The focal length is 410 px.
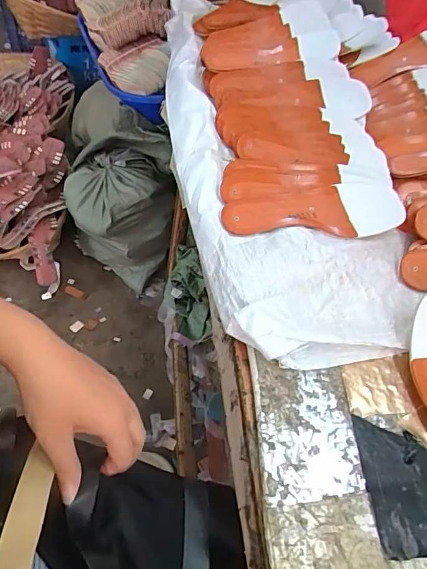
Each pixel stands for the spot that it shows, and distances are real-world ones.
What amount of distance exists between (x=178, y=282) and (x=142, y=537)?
0.680m

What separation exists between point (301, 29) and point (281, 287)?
51.4 cm

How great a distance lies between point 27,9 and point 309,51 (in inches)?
53.31

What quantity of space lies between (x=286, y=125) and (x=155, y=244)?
0.720 meters

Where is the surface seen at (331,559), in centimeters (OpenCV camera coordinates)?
(9.2, 21.4, 31.8)

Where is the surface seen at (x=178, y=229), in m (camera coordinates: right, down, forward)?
(-0.092, -0.145, 1.075)

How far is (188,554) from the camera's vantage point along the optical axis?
363 millimetres

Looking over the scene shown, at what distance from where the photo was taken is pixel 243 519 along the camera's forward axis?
38.6cm

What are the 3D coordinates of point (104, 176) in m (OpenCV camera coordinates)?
(-0.304, -0.301, 1.138)

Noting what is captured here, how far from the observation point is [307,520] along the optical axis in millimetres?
331

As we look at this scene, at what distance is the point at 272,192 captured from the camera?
0.538 metres

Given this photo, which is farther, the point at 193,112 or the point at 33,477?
the point at 193,112

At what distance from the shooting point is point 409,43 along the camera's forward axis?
69.1 centimetres

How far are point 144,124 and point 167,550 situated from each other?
103.7 cm

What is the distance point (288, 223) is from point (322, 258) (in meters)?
0.063

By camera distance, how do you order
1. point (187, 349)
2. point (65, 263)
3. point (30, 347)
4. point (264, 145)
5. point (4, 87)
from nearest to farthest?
point (30, 347) < point (264, 145) < point (187, 349) < point (65, 263) < point (4, 87)

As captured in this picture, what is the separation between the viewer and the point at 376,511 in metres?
0.344

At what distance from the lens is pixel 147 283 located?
1341mm

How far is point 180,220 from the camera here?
3.457ft

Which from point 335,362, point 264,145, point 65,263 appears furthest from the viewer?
point 65,263

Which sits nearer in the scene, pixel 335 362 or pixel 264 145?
pixel 335 362

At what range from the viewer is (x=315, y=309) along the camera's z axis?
17.70 inches

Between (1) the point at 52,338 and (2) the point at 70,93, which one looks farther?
(2) the point at 70,93
